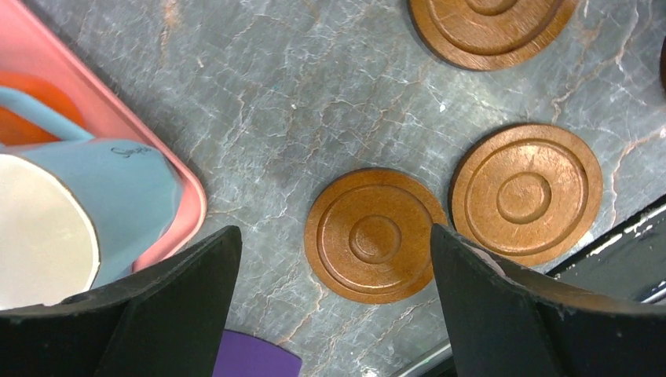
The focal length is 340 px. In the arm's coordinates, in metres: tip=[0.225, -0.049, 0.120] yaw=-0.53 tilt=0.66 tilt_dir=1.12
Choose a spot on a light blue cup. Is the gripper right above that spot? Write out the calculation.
Light blue cup: at (116, 174)
Going straight down, the gripper lands at: (343, 184)
Offset right in the image ≈ -0.118 m
Offset up in the image ≈ 0.020 m
Image right, in the arm's axes = (cos(yaw), sin(yaw)) = (cos(-0.53), sin(-0.53)) = (0.863, -0.506)
Image up, in the arm's axes = (-sin(yaw), cos(yaw)) = (0.506, 0.863)
Move = offset right × image right + offset up × image up = -0.118 × (0.863, -0.506) + 0.020 × (0.506, 0.863) = (-0.092, 0.077) m
Goal = tip + move = (0.225, -0.049) + (-0.092, 0.077) = (0.133, 0.028) m
Distance to move = √((-0.092)² + 0.077²) = 0.120 m
Lined up (within 0.02 m)? 0.120 ≥ 0.02, so no
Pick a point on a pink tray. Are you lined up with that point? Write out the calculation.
Pink tray: at (35, 54)
Going straight down, the gripper lands at: (343, 184)
Offset right in the image ≈ -0.216 m
Offset up in the image ≈ 0.092 m
Image right, in the arm's axes = (cos(yaw), sin(yaw)) = (cos(-0.53), sin(-0.53)) = (0.863, -0.506)
Image up, in the arm's axes = (-sin(yaw), cos(yaw)) = (0.506, 0.863)
Move = offset right × image right + offset up × image up = -0.216 × (0.863, -0.506) + 0.092 × (0.506, 0.863) = (-0.140, 0.189) m
Goal = tip + move = (0.225, -0.049) + (-0.140, 0.189) = (0.085, 0.140) m
Distance to move = √((-0.140)² + 0.189²) = 0.235 m
Lined up (within 0.02 m)? 0.235 ≥ 0.02, so no
